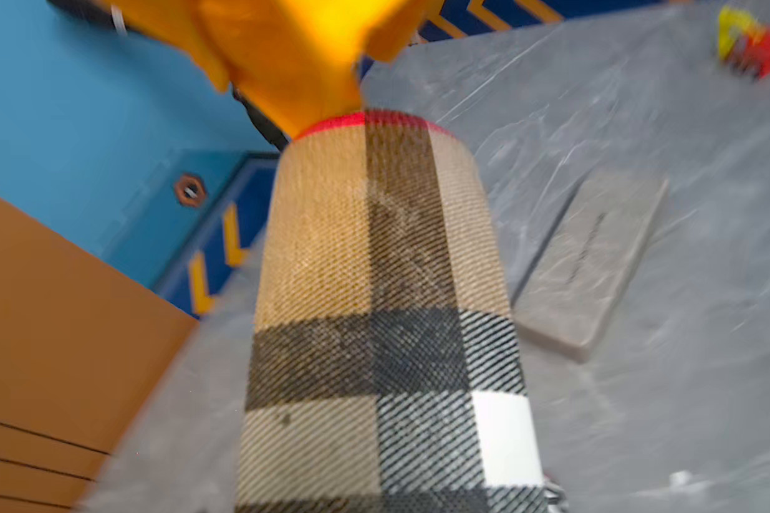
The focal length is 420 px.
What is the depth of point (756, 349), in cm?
28.5
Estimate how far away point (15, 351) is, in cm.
46.6
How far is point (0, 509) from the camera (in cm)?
48.4
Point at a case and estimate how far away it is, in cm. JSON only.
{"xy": [381, 361], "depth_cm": 7.2}
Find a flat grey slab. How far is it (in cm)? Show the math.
Position in the image: (593, 257)
Endpoints: (542, 348), (631, 169)
Apparent size = sqrt((631 - 542)**2 + (348 - 169)**2) = 200 px
Real size ~ 18.4 cm
Depth = focal length * real size / apparent size = 420 * 18.4 / 200 = 38.6 cm
